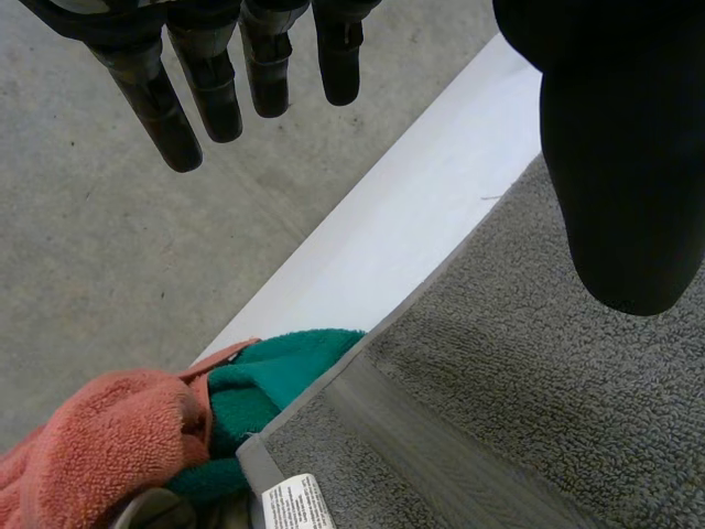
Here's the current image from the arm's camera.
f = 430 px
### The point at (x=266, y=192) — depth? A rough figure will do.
0.68 m

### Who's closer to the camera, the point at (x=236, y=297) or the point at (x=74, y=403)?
The point at (x=74, y=403)

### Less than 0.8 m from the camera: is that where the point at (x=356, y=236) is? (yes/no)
Yes

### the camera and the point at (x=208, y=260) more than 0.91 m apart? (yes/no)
No

